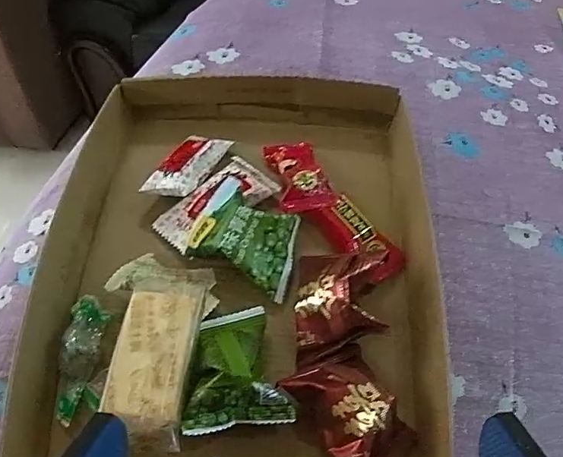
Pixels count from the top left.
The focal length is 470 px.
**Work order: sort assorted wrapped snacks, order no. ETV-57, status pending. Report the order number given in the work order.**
ETV-57

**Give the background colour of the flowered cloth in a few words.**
Light purple

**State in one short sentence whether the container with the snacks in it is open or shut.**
It is open at the top.

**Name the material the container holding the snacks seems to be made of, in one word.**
Cardboard

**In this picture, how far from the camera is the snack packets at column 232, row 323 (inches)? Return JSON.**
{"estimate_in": 9.0}

